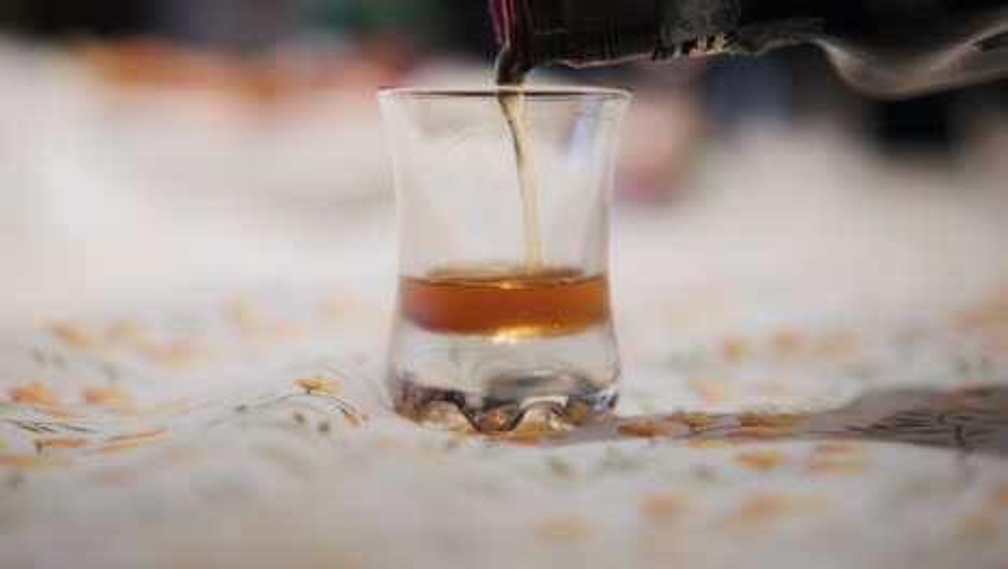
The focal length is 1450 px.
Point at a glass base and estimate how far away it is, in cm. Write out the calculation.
Position in the image: (502, 380)
Edges: (388, 378), (617, 378)
Span in pixels = 617 − 388 = 229 px
Actual span ≈ 4.5 cm
Depth = focal length × actual span ÷ span in pixels = 1450 × 4.5 ÷ 229 = 28.5 cm
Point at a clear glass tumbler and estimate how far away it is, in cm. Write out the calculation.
Position in the image: (505, 255)
Edges: (500, 432), (505, 91)
Span in pixels = √((505 − 500)² + (432 − 91)²) = 341 px
Actual span ≈ 6.8 cm
Depth = focal length × actual span ÷ span in pixels = 1450 × 6.8 ÷ 341 = 28.9 cm
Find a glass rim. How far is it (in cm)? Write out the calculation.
Position in the image: (513, 89)
Edges: (380, 91), (632, 93)
Span in pixels = √((632 − 380)² + (93 − 91)²) = 252 px
Actual span ≈ 4.9 cm
Depth = focal length × actual span ÷ span in pixels = 1450 × 4.9 ÷ 252 = 28.2 cm
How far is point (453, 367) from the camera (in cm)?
28.6
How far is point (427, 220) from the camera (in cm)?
29.3
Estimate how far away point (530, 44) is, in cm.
27.1
